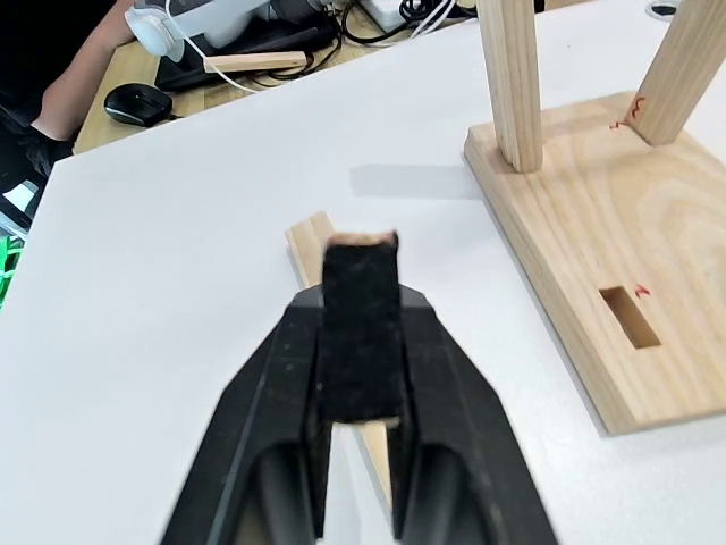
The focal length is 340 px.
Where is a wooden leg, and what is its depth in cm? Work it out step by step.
Position in the image: (692, 51)
Endpoints: (656, 56), (709, 83)
Span in pixels = √((709 − 656)² + (83 − 56)²) = 59 px
True span ≈ 3.6 cm
Depth = focal length × true span ÷ span in pixels = 340 × 3.6 ÷ 59 = 20.7 cm
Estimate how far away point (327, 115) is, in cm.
37.6
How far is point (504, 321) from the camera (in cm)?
21.3
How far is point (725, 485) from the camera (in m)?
0.153
